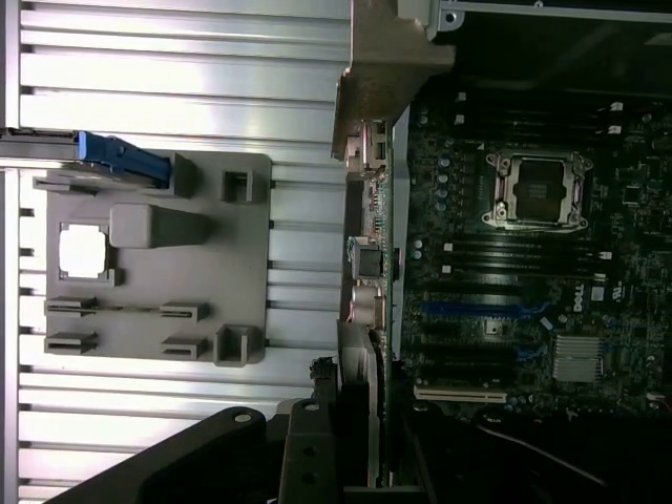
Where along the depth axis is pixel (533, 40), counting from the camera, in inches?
Approx. 10.8 inches
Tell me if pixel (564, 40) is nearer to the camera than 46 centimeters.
Yes
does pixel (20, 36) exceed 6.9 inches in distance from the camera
Yes
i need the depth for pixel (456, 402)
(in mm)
Approx. 399 millimeters
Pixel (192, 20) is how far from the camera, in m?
Approx. 0.399 meters
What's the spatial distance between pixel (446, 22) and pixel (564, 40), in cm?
Approx. 9.7 centimeters
